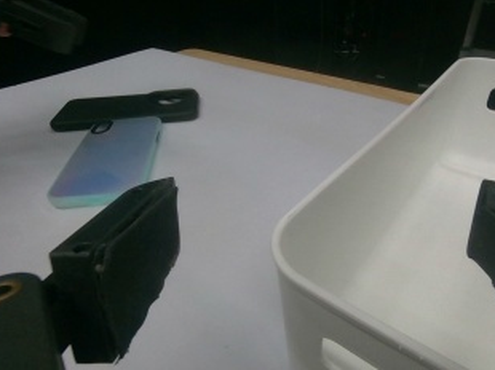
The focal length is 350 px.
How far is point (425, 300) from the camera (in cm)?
20.7
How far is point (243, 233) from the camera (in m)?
0.256
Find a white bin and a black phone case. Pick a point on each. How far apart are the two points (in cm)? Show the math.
White bin: at (393, 305), depth ≈ 20.5 cm
Black phone case: at (173, 104), depth ≈ 42.8 cm
Difference across the image ≈ 26.4 cm
Depth difference = 42.8 − 20.5 = 22.3 cm
Straight-line distance = √(difference across the image² + depth difference²) = √(26.4² + 22.3²) = 34.6 cm
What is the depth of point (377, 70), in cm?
210.5
